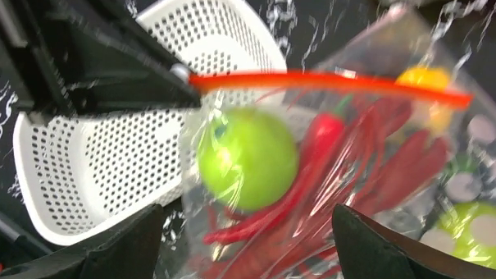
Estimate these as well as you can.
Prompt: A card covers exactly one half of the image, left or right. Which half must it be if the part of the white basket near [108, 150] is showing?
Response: right

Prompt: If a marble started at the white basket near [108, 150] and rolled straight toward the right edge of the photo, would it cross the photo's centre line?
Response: yes

